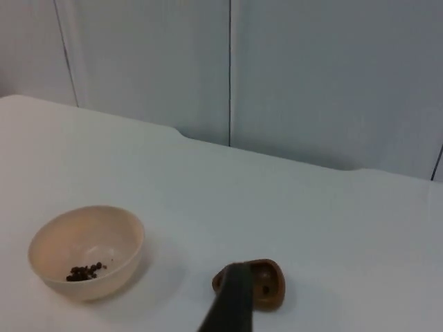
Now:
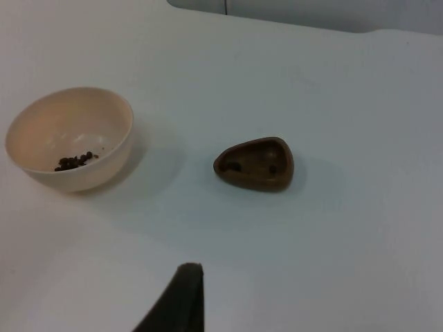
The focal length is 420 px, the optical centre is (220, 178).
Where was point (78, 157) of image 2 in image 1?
[88, 267]
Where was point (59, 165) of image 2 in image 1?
[71, 274]
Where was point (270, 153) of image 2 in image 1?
[264, 274]
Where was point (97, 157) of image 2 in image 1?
[105, 268]
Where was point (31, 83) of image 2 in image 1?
[53, 195]
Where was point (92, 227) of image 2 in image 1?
out of view
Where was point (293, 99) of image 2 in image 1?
[286, 225]
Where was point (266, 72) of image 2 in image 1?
[262, 198]
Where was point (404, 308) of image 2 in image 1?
out of view
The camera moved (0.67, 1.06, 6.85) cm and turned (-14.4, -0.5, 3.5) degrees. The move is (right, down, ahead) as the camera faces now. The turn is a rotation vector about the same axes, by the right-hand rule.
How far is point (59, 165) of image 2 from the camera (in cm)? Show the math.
In image 1: (71, 274)
Lens distortion: small
Without the rotation = (71, 274) rotated by (14.4, 0.5, -3.5) degrees = (82, 175)
Parallax in x = 82 - 59 = 23 px
Pixels from centre = 82 - 220 = -138 px
Depth = (focal length * move right - pixels from centre * move ahead) / parallax = (420 * 0.67 - (-138) * 6.85) / 23 = (281.4 - (-945.3)) / 23 = 1226.7 / 23 = 53.3 cm
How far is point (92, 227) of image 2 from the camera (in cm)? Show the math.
In image 1: out of view, so can't triangulate
Depth ≈ 47.6 cm
